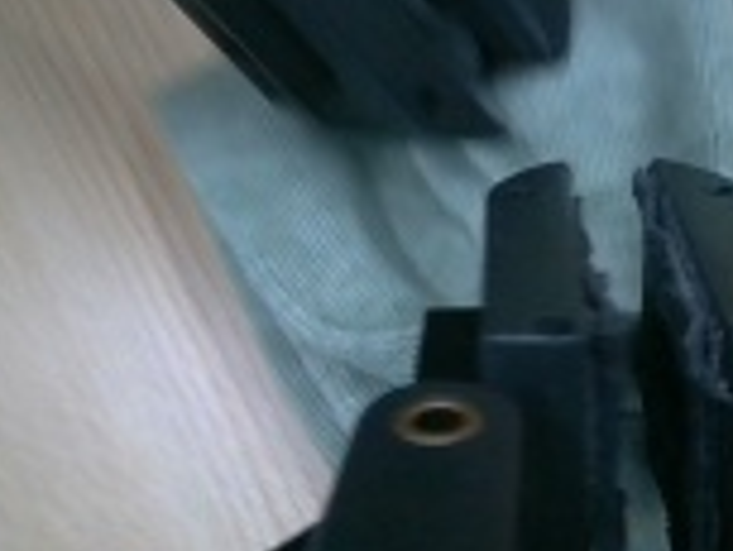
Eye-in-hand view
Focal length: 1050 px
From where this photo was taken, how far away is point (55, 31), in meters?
about 0.174 meters
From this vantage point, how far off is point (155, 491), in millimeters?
about 148 millimeters
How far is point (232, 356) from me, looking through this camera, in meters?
about 0.149 meters
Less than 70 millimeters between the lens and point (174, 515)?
no
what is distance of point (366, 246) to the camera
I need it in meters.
about 0.136 meters
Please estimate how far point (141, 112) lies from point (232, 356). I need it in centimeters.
about 4.3 centimeters
